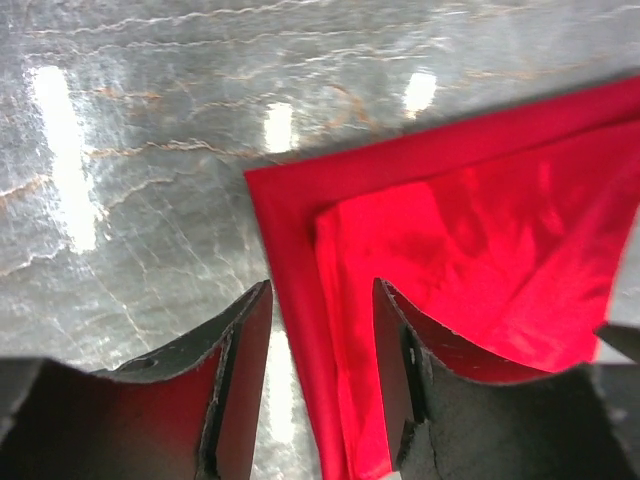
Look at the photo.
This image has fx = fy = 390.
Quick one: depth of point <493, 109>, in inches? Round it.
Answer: 7 inches, roughly.
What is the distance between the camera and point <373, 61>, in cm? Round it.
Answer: Close to 15 centimeters.
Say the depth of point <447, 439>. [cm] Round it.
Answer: 6 centimeters from the camera.
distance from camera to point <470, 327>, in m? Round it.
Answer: 0.23 meters from the camera.
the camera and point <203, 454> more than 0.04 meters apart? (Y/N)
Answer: Y.
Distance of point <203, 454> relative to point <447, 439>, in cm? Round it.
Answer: 4 centimeters
